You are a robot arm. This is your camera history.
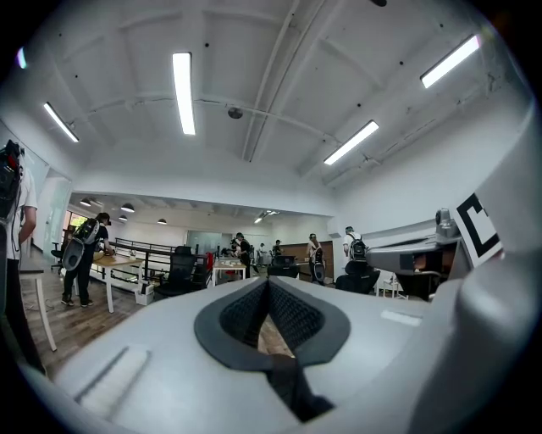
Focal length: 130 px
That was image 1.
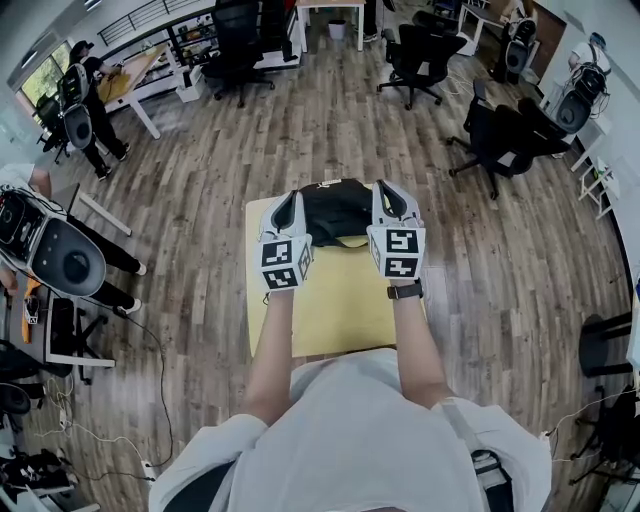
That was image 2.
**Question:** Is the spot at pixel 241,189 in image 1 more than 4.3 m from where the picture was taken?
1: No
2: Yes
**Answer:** 1

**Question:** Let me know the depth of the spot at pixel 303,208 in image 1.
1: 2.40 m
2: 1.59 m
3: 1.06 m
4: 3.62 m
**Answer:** 4

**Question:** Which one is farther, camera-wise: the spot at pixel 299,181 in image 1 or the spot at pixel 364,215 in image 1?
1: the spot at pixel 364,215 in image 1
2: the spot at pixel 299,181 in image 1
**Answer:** 2

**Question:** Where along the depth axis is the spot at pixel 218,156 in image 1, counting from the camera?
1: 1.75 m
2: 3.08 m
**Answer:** 2

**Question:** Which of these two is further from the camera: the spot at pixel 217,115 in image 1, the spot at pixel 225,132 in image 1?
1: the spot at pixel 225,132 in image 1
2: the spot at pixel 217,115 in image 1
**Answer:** 1

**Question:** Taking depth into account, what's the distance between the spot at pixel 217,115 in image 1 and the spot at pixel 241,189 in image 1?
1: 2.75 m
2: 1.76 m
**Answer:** 2

